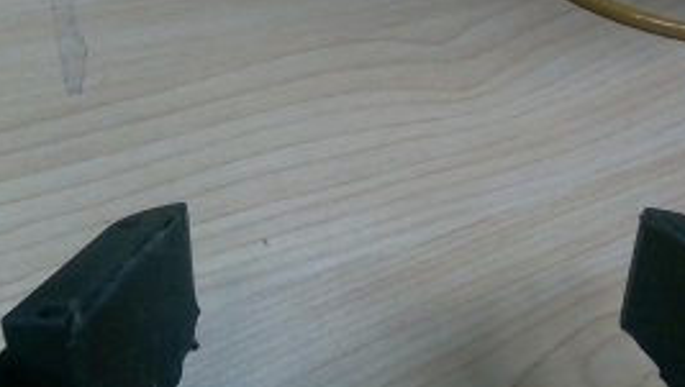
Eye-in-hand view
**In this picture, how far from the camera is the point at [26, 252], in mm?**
143 millimetres

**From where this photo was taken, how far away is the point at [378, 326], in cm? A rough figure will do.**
13 centimetres

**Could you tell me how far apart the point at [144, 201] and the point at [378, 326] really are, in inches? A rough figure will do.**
3 inches

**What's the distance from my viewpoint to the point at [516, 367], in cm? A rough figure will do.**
12 centimetres

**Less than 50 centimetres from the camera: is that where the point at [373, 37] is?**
yep

